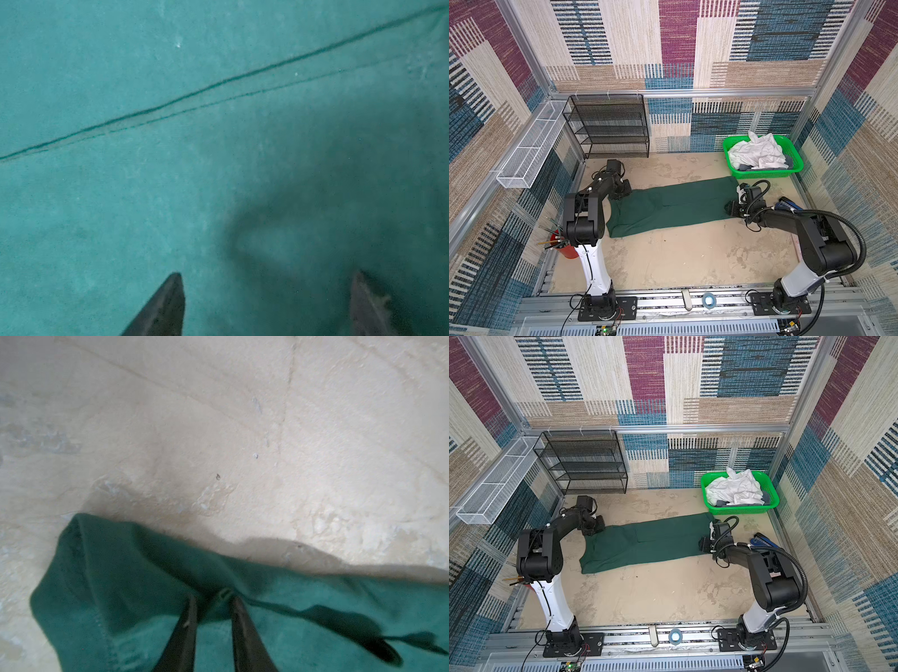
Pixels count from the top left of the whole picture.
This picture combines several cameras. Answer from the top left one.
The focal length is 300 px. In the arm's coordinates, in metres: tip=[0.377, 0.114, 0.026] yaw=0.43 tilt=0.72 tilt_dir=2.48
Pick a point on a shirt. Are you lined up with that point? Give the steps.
Shirt: at (216, 53)
Spot straight below the gripper: (278, 283)
Offset right in the picture ≈ -0.024 m
Offset up in the picture ≈ 0.082 m
Picture right, in the arm's axes = (cos(yaw), sin(yaw)) = (cos(0.43), sin(0.43)) = (0.909, 0.417)
Picture up, in the arm's axes = (-sin(yaw), cos(yaw)) = (-0.417, 0.909)
Move = offset right × picture right + offset up × picture up = -0.024 × (0.909, 0.417) + 0.082 × (-0.417, 0.909) = (-0.056, 0.065) m
New position = tip + move = (0.377, 0.114) + (-0.056, 0.065) = (0.321, 0.179) m
Length of the move = √((-0.056)² + 0.065²) = 0.086 m
Lined up (within 0.02 m)? 0.086 ≥ 0.02, so no
